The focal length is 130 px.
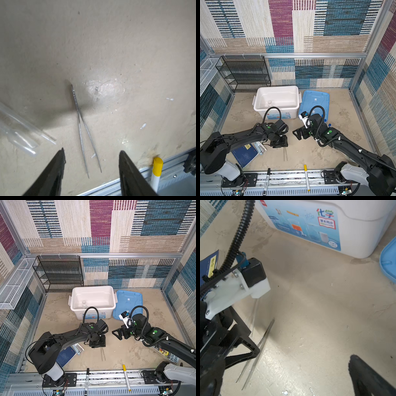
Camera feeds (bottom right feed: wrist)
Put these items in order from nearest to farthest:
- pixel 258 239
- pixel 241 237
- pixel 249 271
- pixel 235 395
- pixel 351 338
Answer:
pixel 241 237
pixel 249 271
pixel 351 338
pixel 235 395
pixel 258 239

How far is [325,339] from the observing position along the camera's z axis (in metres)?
0.235

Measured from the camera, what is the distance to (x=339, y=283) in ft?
0.836

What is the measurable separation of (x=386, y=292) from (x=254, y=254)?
0.318m

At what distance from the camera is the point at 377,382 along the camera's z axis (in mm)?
74

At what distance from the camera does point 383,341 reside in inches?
8.27

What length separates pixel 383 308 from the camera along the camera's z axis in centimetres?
22.2

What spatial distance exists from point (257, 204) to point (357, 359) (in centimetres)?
31.0

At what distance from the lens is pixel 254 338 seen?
279 mm

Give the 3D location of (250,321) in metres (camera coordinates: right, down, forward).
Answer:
(-0.113, 0.050, 0.295)

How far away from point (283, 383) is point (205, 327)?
165 millimetres

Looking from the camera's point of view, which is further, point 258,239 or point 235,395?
point 258,239

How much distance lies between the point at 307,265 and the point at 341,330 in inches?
5.58

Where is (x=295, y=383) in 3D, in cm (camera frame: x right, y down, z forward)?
(-0.6, 13.9, 23.1)

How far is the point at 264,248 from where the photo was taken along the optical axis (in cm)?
34.7

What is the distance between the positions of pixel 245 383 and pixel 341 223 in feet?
1.042

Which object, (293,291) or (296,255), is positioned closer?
(293,291)

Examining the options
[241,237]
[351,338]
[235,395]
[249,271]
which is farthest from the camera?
[235,395]

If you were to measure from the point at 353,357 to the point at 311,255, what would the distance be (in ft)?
0.764

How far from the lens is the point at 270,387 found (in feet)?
0.793

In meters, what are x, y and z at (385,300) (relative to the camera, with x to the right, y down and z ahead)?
(0.143, 0.003, 0.224)

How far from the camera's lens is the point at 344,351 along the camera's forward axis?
222mm

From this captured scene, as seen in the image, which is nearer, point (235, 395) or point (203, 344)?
point (203, 344)
